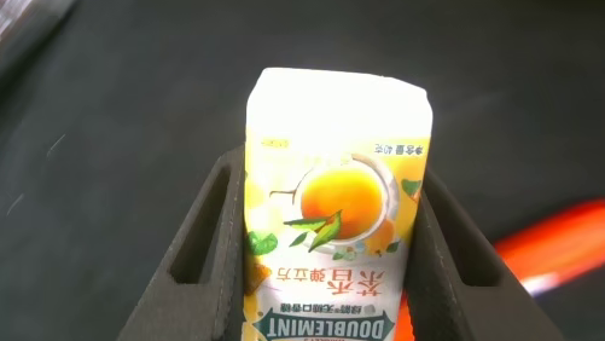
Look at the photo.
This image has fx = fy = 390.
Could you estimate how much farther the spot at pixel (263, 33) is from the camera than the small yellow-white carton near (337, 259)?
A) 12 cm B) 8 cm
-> B
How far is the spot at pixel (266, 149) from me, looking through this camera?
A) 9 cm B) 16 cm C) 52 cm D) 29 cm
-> A
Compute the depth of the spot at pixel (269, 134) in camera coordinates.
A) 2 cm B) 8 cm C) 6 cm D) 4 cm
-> B
